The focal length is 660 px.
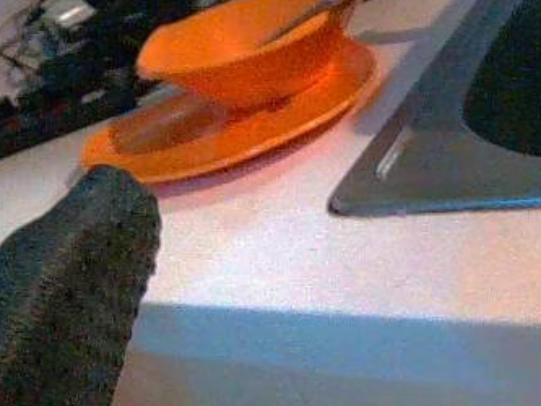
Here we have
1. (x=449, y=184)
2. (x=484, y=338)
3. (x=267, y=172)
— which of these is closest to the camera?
(x=484, y=338)

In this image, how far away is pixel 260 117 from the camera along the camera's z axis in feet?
1.561

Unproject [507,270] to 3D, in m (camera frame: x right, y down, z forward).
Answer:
(0.088, 0.025, 0.236)

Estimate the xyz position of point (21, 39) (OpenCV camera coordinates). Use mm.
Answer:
(-338, -225, 910)

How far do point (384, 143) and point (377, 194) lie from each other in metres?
0.058

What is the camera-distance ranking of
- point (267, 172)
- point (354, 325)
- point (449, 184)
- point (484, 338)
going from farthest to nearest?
point (267, 172) → point (449, 184) → point (354, 325) → point (484, 338)

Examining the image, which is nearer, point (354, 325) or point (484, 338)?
point (484, 338)

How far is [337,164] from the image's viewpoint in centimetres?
37.1

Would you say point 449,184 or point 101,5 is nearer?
point 449,184

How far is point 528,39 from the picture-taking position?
1.626ft

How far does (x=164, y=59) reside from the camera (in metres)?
0.537

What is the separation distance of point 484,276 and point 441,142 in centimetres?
12.2

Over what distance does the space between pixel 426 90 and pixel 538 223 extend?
0.180m

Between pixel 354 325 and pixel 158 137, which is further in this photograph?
pixel 158 137

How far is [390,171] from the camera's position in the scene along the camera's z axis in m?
0.335

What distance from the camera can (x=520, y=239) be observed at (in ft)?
0.809

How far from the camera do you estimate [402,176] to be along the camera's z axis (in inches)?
12.82

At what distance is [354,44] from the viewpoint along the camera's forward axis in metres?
0.511

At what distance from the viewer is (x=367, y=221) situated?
1.004 ft

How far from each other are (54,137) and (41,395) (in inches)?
25.43

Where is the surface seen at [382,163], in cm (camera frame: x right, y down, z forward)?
(6.0, -2.1, 34.4)

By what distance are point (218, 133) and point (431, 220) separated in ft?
0.772

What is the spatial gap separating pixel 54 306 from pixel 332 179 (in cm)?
29.4
